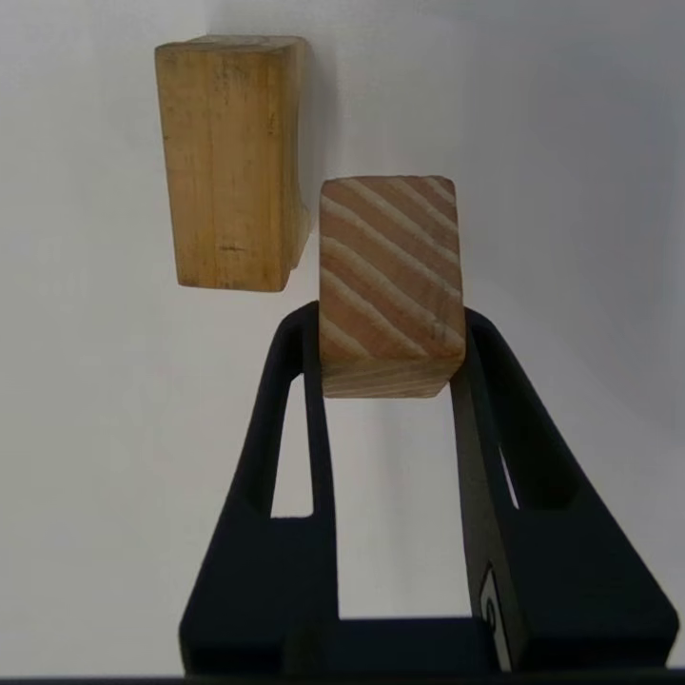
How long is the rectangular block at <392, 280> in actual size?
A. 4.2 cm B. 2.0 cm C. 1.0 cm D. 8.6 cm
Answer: A. 4.2 cm
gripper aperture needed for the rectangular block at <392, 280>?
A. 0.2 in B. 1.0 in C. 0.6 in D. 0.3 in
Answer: B. 1.0 in
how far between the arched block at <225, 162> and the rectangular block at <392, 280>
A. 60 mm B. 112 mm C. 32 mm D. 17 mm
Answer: A. 60 mm
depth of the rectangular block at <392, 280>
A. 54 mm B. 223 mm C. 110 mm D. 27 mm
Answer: C. 110 mm
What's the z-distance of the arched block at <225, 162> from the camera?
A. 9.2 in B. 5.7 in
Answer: B. 5.7 in
